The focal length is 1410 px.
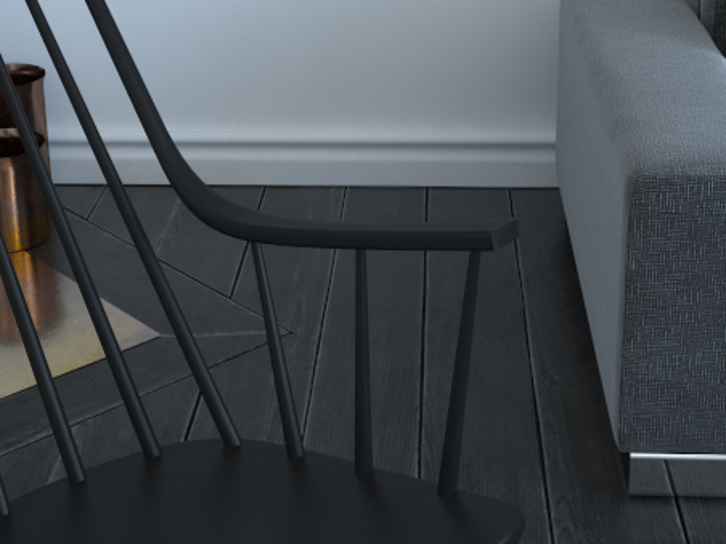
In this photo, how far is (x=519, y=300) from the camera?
8.31 ft

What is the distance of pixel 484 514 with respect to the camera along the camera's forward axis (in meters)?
1.29

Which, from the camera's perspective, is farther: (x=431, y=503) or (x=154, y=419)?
(x=154, y=419)

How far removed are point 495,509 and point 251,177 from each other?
5.96 feet

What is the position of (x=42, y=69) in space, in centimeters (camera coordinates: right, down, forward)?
(-67, -42, 289)

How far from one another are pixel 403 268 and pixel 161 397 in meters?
0.60

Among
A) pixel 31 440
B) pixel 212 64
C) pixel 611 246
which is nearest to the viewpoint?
pixel 611 246

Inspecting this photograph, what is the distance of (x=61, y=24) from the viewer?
2.92 meters

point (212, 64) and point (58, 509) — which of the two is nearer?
point (58, 509)

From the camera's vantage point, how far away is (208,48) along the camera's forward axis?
2931mm

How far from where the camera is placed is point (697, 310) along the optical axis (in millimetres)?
1850

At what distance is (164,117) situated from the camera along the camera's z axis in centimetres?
300

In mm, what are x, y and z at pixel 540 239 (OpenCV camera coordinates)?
(343, -64, 2767)

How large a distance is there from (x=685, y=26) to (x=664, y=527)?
867 mm

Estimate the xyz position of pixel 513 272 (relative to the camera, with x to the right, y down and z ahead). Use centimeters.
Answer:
(28, 0, 264)

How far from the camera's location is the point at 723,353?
188 centimetres

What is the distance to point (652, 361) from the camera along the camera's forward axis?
6.19 feet

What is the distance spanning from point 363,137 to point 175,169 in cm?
155

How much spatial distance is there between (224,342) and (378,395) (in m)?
0.31

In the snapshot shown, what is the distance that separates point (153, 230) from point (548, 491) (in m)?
1.13

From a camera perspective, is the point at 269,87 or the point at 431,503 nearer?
the point at 431,503

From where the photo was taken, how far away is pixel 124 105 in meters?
3.00

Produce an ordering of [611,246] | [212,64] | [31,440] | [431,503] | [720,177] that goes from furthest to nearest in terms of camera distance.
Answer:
[212,64] → [31,440] → [611,246] → [720,177] → [431,503]
